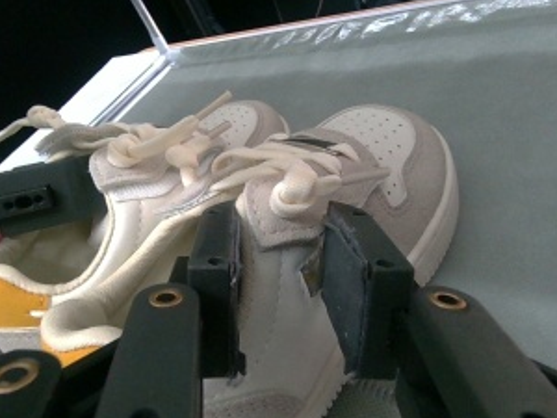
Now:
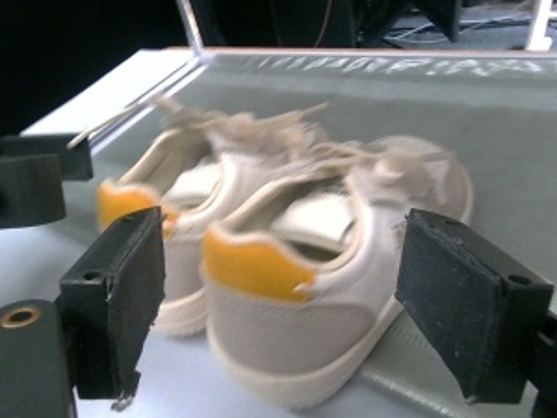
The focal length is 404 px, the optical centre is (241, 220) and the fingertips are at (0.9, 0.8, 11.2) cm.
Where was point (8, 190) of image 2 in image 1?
out of view
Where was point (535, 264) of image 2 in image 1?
[546, 271]
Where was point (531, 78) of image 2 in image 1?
[534, 14]
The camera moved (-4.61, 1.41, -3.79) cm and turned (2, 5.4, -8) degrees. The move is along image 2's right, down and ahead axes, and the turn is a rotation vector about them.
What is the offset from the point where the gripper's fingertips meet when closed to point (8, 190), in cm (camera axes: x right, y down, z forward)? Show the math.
Match in image 1: out of view, so can't triangulate
Estimated depth ≈ 12.8 cm
Right of the camera = (x − centre x) × depth ÷ focal length = (8 − 241) × 12.8 ÷ 404 = -7.4 cm
Down from the camera = (y − centre y) × depth ÷ focal length = (190 − 220) × 12.8 ÷ 404 = -1.0 cm
Offset = (right, down, depth) − fingertips = (-7.4, -1.0, 12.8) − (0.9, 0.8, 11.2) = (-8.3, -1.8, 1.6) cm
Would the fingertips close on that exact spot? no
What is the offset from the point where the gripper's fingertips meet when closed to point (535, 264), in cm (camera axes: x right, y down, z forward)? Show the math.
Match in image 1: (546, 271)
Lens distortion: small
Without the rotation = (546, 271) rotated by (-2, -5.4, 8) degrees = (482, 319)
Disparity in y = 319 − 264 = 55 px
Pixels from centre = 319 − 220 = 99 px
Depth = (focal length × move down − pixels from centre × move ahead) ÷ disparity = (404 × 1.41 − 99 × (-3.79)) ÷ 55 = (569.64 − (-375.21)) ÷ 55 = 944.85 ÷ 55 = 17.2 cm
Right of the camera ≈ 12.7 cm
Down from the camera ≈ 1.9 cm
Offset = (right, down, depth) − fingertips = (12.7, 1.9, 17.2) − (0.9, 0.8, 11.2) = (11.8, 1.1, 6.0) cm
Would the fingertips close on that exact spot? no
